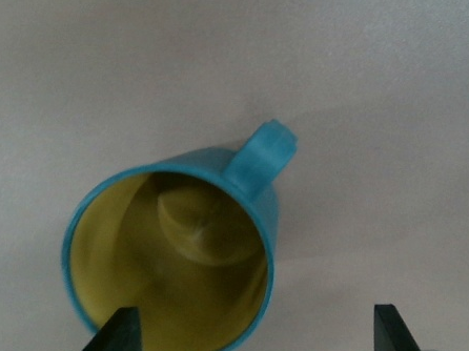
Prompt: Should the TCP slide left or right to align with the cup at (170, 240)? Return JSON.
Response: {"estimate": "left"}

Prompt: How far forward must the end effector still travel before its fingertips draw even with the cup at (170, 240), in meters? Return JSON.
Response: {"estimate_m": 0.075}

